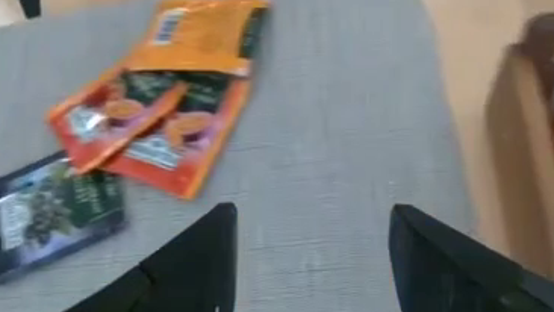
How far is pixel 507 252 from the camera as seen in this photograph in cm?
21.0

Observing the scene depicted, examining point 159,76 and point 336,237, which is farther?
point 159,76

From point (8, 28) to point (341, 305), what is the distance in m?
0.306

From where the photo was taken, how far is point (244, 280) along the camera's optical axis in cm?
22.7

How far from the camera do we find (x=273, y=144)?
259 millimetres

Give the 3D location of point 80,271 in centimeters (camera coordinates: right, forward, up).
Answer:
(-10.0, 24.5, -5.9)

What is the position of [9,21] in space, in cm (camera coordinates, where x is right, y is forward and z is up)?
(-19.6, 35.2, 9.8)

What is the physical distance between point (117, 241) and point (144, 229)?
0.015m

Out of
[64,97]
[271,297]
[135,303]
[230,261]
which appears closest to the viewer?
[135,303]

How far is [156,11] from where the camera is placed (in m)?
0.323

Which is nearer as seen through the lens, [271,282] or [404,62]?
[271,282]

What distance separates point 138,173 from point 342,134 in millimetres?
111

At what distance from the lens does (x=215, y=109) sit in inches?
10.75

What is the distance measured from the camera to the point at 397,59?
10.61 inches

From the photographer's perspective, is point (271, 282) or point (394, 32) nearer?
point (271, 282)

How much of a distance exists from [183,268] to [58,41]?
306 millimetres

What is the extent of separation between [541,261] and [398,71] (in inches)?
4.97

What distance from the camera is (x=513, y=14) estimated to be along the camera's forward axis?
0.269 m

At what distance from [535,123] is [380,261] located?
85 mm

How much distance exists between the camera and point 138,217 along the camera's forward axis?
0.834 feet

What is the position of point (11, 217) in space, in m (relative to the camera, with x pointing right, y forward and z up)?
(-0.148, 0.268, -0.034)

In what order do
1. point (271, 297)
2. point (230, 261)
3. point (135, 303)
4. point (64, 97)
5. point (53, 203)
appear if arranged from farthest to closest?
1. point (64, 97)
2. point (53, 203)
3. point (271, 297)
4. point (230, 261)
5. point (135, 303)

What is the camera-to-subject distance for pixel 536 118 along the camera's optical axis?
0.185m
